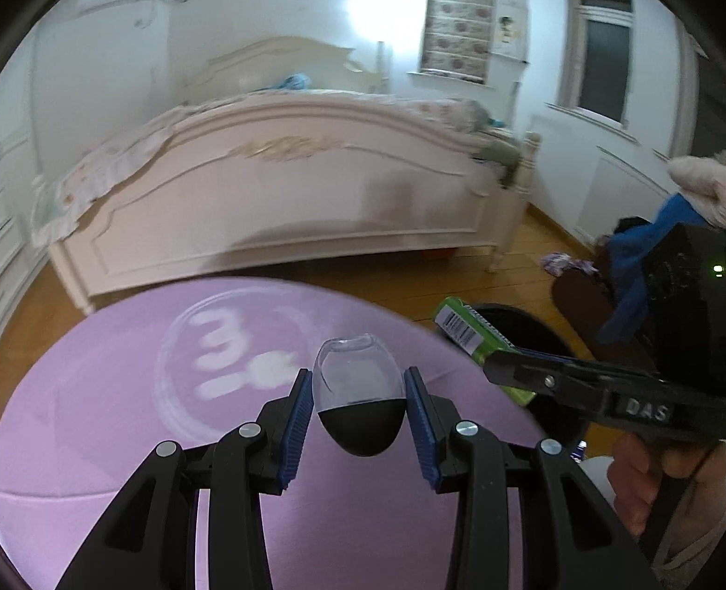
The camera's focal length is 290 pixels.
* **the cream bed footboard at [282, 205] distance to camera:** 851 millimeters.
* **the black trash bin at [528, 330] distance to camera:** 436 millimeters.
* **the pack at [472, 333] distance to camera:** 152 millimeters.
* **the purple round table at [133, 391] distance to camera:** 169 millimeters.
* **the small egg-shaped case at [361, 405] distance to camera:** 101 millimeters.
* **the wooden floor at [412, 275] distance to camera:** 1216 millimeters.
